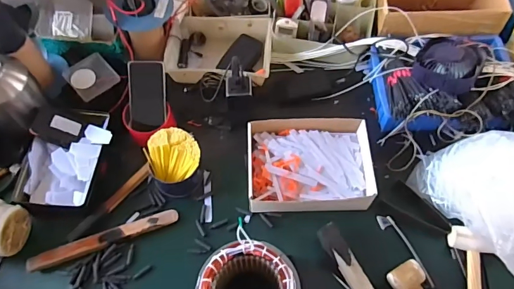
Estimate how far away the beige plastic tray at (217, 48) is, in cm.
97.8
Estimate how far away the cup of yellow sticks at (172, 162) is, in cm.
81.1
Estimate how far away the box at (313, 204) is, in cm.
82.9
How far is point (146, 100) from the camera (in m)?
0.86
